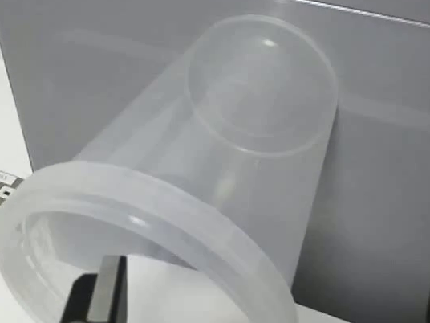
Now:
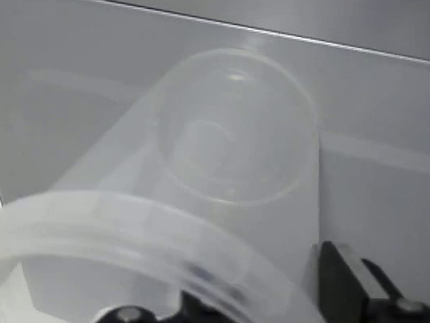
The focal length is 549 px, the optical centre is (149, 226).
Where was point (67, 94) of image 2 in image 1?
[94, 53]
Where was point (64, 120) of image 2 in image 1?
[90, 78]
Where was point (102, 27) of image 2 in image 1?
out of view
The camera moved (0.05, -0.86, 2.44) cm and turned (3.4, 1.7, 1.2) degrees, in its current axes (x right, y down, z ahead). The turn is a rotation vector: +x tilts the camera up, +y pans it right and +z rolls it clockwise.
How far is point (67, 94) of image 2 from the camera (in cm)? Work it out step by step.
Match in image 1: (94, 53)
Lens distortion: small
With the camera's turn undone = (94, 53) rotated by (-3.4, -1.7, -1.2) degrees = (75, 89)
Disparity in x = 75 − 67 = 8 px, too small to triangulate
Depth by eye ≈ 26.1 cm
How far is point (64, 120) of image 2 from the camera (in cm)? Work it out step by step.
Match in image 1: (90, 78)
Lens distortion: small
With the camera's turn undone = (90, 78) rotated by (-3.4, -1.7, -1.2) degrees = (72, 113)
Disparity in x = 72 − 64 = 8 px, too small to triangulate
Depth by eye ≈ 27.5 cm
